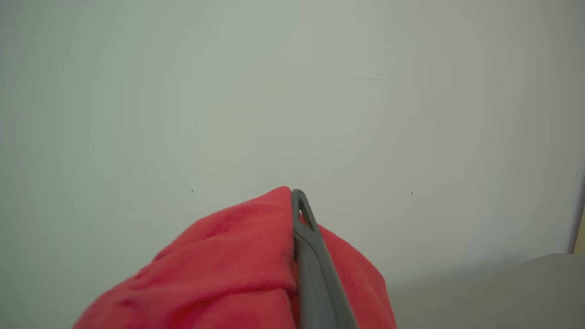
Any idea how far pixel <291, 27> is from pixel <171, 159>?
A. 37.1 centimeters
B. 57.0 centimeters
A
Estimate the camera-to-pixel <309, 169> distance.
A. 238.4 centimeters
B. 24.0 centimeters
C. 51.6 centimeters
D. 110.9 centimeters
C
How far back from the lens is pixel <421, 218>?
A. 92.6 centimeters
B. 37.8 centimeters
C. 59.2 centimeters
C
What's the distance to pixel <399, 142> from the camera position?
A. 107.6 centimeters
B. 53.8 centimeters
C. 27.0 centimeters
B
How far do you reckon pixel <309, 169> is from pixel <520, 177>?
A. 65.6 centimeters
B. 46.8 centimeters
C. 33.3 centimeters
A
